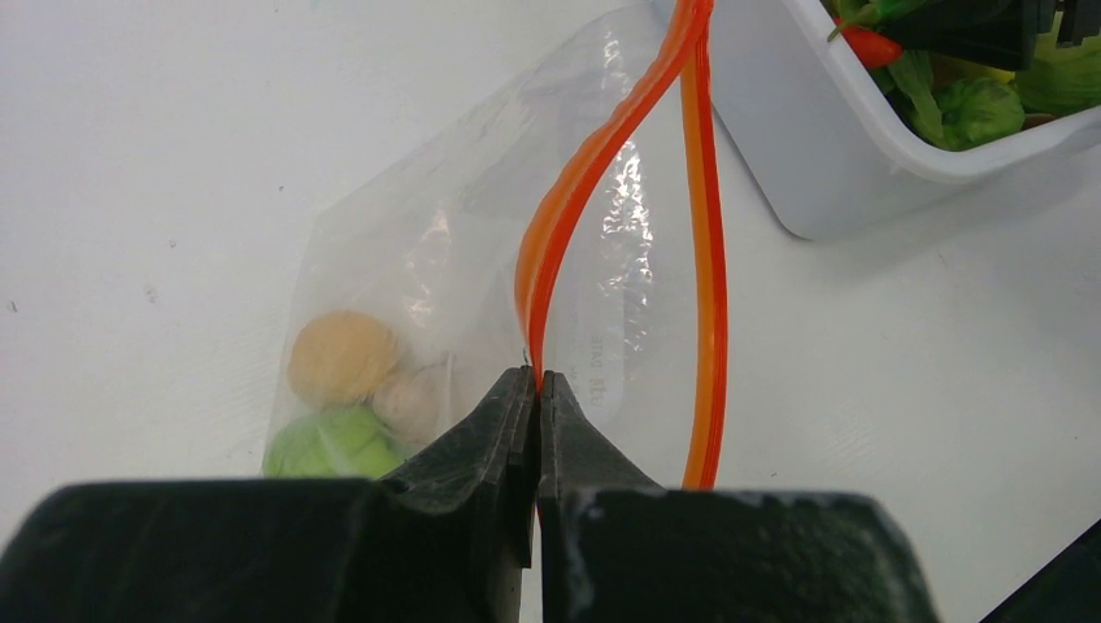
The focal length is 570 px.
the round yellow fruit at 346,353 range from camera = 34 centimetres
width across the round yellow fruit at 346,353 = 6 centimetres
